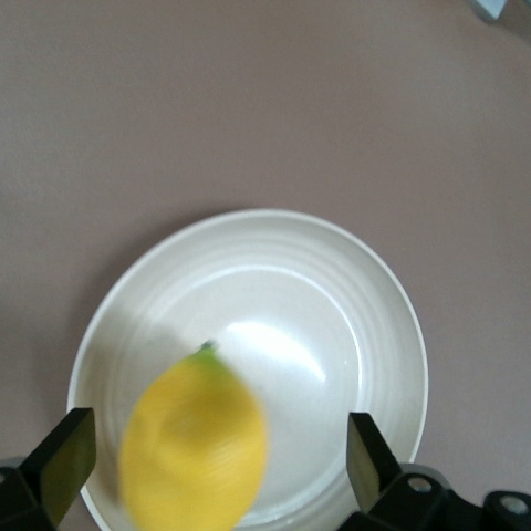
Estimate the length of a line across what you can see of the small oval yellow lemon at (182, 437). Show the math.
Physical size ≈ 7.3 cm
Edges: (122, 437), (268, 437)
Size in pixels = 268 − 122 = 146 px
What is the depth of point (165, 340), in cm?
22.4
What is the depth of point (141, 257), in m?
0.222
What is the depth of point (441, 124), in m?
0.288
